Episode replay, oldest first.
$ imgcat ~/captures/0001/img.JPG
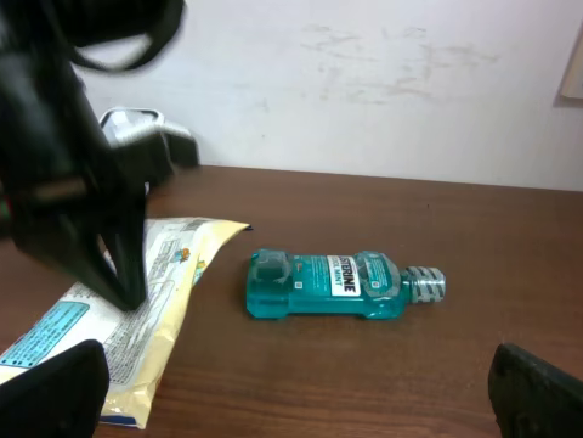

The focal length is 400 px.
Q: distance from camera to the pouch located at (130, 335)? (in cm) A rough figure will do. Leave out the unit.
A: 27
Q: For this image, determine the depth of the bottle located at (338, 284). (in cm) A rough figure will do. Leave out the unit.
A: 33
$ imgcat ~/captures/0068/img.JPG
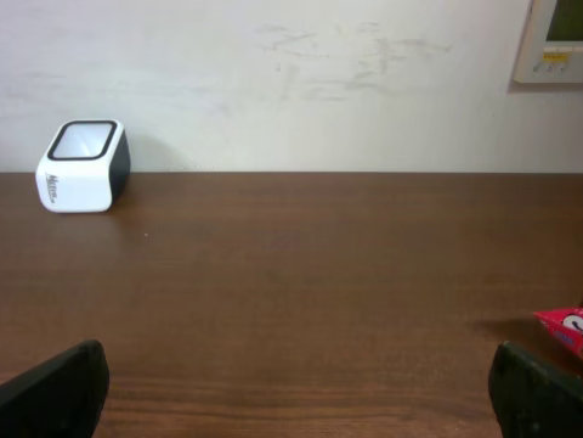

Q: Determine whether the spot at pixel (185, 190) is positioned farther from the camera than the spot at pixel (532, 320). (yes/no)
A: yes
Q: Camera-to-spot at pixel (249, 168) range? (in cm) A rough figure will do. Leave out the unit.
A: 64
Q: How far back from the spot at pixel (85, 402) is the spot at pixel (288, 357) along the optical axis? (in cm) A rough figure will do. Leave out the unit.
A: 23
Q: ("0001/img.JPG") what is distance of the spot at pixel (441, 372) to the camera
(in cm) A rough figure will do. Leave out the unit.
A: 30
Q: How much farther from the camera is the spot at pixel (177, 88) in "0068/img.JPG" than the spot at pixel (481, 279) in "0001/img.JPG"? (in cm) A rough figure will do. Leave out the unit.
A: 17
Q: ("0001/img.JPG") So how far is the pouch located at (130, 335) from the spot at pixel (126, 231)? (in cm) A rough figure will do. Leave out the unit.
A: 8
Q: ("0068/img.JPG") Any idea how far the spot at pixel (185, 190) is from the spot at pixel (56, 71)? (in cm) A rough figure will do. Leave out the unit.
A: 25
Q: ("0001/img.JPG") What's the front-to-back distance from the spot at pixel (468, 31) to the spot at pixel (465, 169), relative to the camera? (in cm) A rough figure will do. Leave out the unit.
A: 10
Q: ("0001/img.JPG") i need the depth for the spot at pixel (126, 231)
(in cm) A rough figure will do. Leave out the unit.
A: 24
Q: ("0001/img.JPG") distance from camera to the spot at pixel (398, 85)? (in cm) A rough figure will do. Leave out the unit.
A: 56
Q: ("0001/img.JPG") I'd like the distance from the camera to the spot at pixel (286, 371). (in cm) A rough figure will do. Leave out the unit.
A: 30
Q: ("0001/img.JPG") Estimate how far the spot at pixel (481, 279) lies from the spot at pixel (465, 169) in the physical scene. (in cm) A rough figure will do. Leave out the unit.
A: 26
